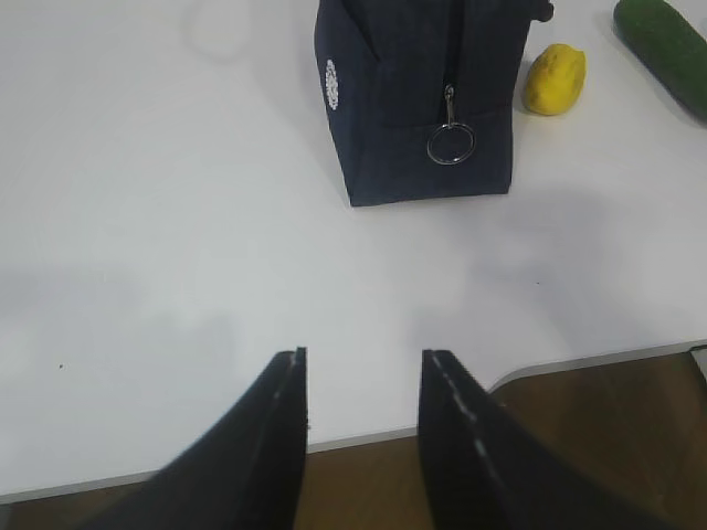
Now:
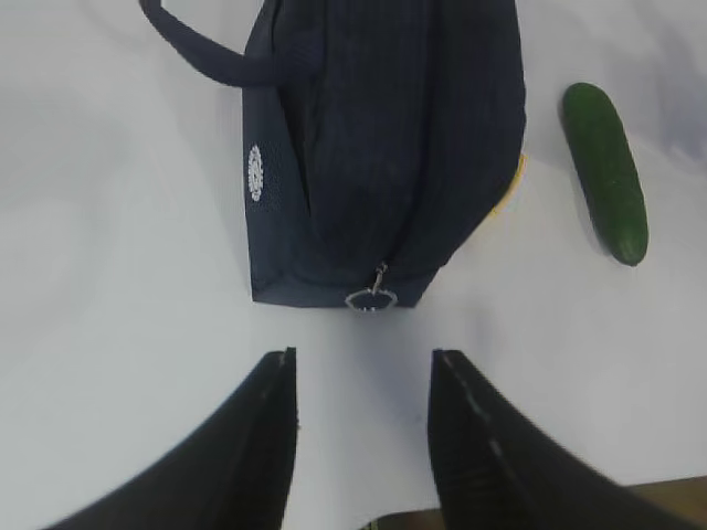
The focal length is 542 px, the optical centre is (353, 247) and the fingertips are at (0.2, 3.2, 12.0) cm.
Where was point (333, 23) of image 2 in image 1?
out of view
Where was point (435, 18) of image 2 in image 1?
out of view
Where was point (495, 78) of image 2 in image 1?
out of view
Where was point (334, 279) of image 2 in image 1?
[410, 121]
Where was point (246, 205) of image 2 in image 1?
[330, 121]
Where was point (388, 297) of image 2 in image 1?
[466, 133]
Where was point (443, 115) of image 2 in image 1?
out of view
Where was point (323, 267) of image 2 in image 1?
[397, 108]
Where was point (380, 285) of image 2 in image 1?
[454, 118]
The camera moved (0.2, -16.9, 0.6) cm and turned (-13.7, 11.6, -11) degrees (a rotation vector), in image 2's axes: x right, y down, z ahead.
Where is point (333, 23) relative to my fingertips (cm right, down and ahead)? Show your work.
Same point in image 1: out of view, so can't triangulate
Estimated depth ~ 21.4 cm
Right of the camera = (x - centre x) * depth / focal length = (333 - 353) * 21.4 / 542 = -0.8 cm
Down from the camera = (y - centre y) * depth / focal length = (23 - 247) * 21.4 / 542 = -8.8 cm
Offset = (right, down, depth) - fingertips = (-0.8, -8.8, 21.4) - (0.2, 3.2, 12.0) = (-1.0, -12.0, 9.4) cm
Between the fingers? no
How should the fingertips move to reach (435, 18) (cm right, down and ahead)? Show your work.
Same point in image 1: out of view, so can't triangulate
Estimated depth ~ 20.9 cm
Right of the camera = (x - centre x) * depth / focal length = (435 - 353) * 20.9 / 542 = 3.2 cm
Down from the camera = (y - centre y) * depth / focal length = (18 - 247) * 20.9 / 542 = -8.8 cm
Offset = (right, down, depth) - fingertips = (3.2, -8.8, 20.9) - (0.2, 3.2, 12.0) = (3.0, -12.0, 8.9) cm
Between the fingers? no
